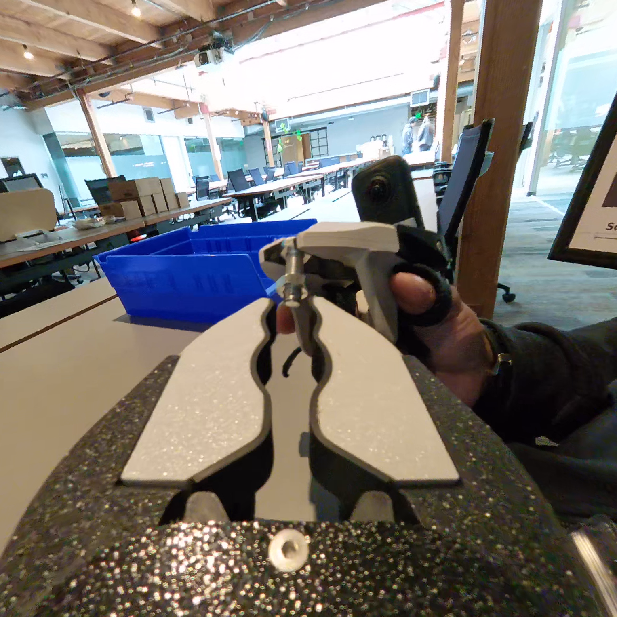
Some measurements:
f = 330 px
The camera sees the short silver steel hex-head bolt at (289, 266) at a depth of 14.1 centimeters.
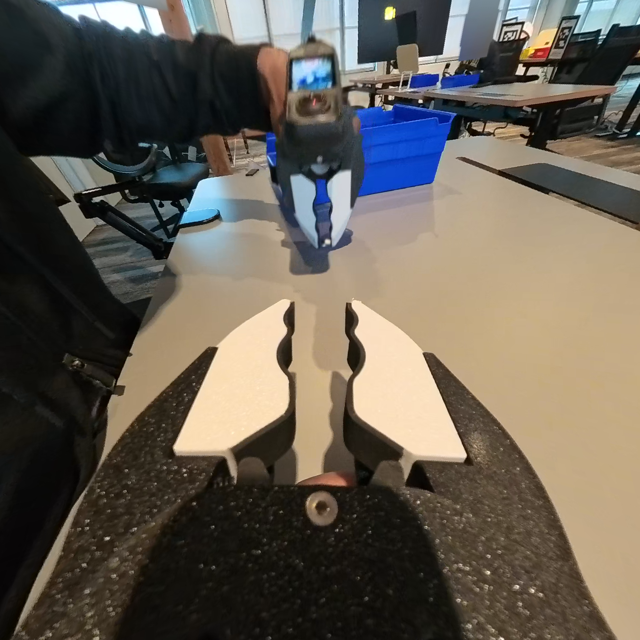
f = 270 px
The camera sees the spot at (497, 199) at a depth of 42.4 centimeters.
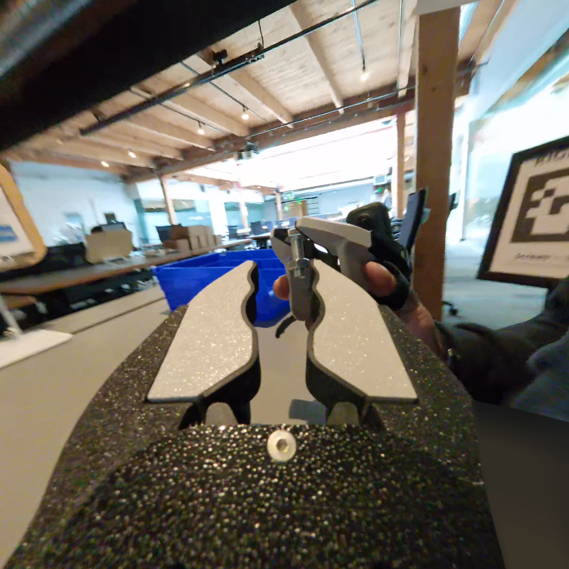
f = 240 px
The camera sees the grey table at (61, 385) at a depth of 30.4 centimeters.
